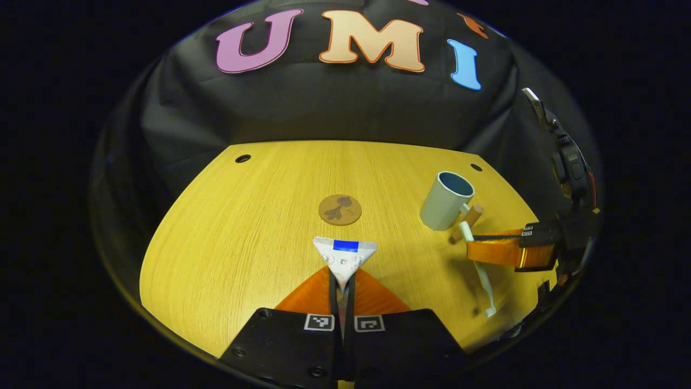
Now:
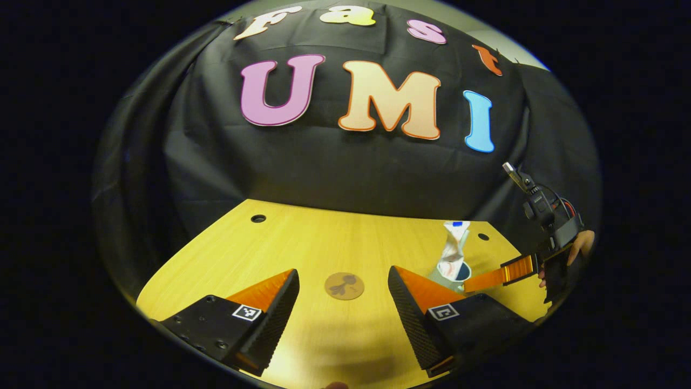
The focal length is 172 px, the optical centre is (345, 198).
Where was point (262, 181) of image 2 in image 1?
[243, 124]
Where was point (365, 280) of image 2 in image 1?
[362, 201]
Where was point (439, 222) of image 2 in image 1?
[429, 149]
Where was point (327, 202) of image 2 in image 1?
[313, 135]
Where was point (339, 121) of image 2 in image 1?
[319, 56]
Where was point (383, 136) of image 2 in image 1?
[366, 67]
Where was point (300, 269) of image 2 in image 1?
[292, 197]
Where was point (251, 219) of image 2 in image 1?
[235, 161]
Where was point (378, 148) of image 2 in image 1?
[361, 78]
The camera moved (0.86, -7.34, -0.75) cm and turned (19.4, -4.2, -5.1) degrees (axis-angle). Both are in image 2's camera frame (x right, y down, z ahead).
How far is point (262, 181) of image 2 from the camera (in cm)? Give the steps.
Same point in image 1: (243, 124)
Lens distortion: too large to triangulate
Depth ≈ 58.9 cm
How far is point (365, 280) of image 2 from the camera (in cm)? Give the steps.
Same point in image 1: (362, 201)
Lens distortion: too large to triangulate
Depth ≈ 34.4 cm
